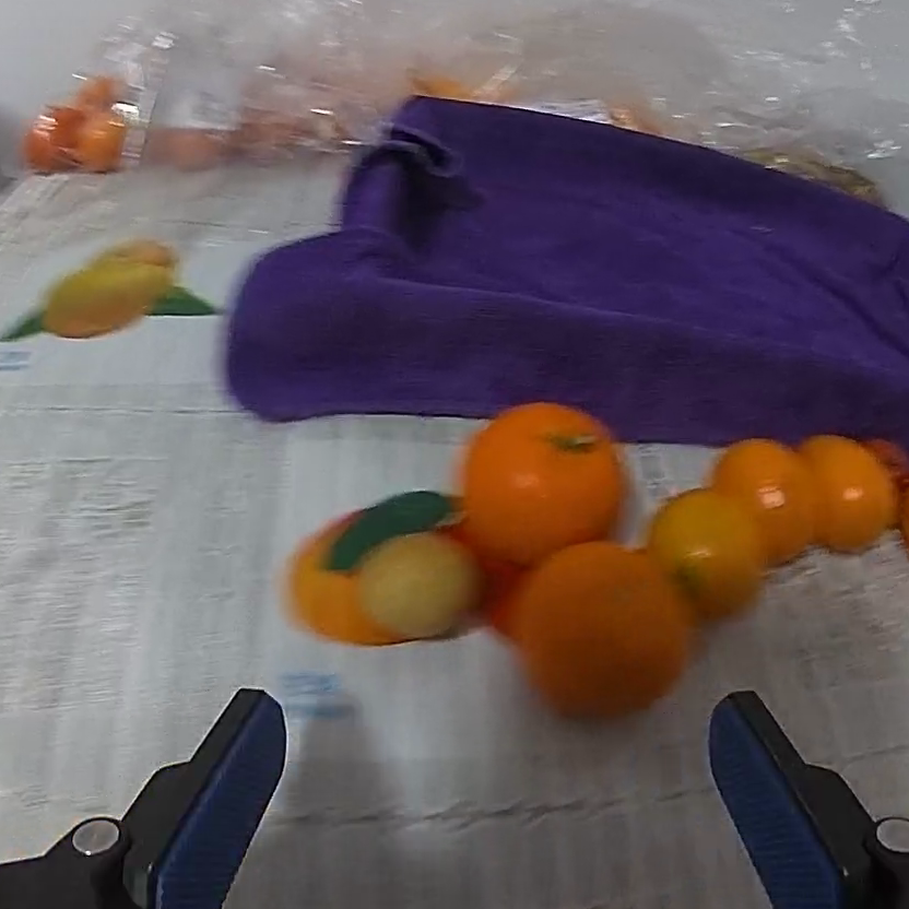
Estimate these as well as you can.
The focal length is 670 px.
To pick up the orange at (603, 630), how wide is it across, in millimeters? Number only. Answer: 36
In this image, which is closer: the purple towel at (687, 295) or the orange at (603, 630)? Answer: orange
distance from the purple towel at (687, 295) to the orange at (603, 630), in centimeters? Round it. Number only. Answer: 19
